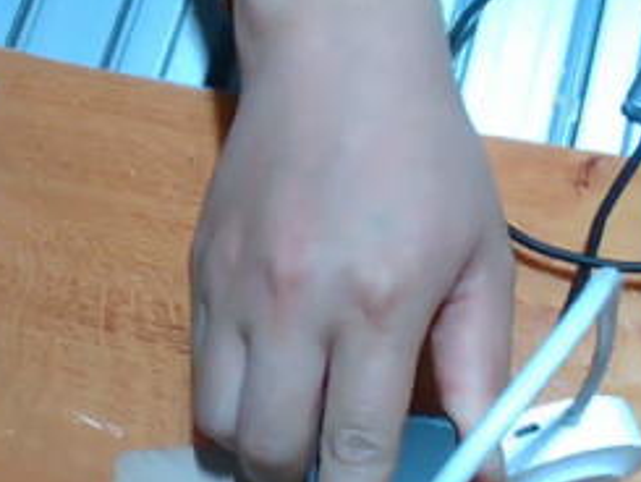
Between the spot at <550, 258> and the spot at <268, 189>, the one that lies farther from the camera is the spot at <550, 258>.
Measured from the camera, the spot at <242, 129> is 348 mm away.
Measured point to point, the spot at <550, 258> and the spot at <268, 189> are 142 mm apart.
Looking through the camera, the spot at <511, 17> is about 489 mm away.
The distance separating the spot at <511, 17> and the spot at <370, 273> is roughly 218 mm.
